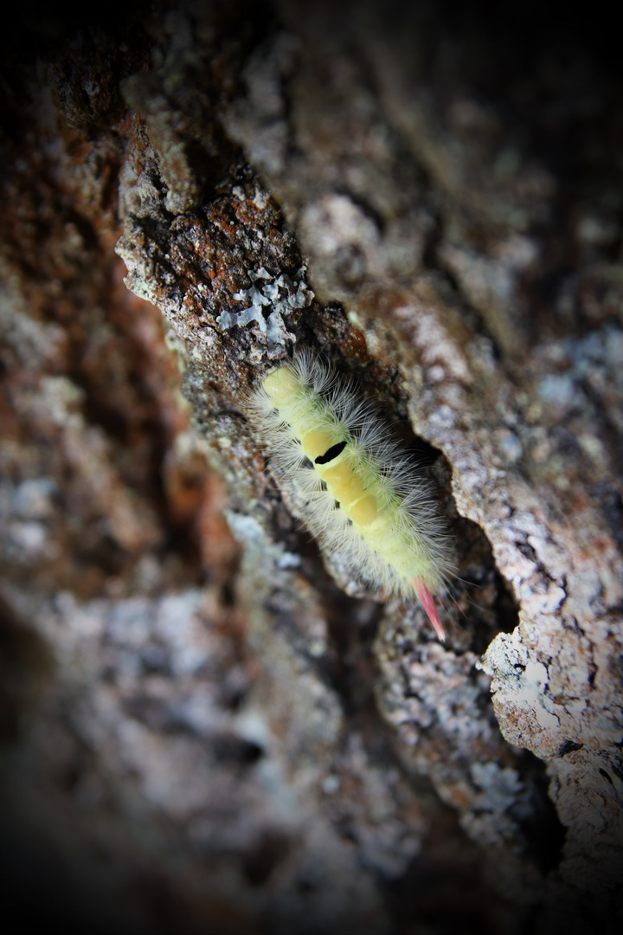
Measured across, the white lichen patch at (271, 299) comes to 1.1 cm.
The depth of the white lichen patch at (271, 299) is 7.5 cm.
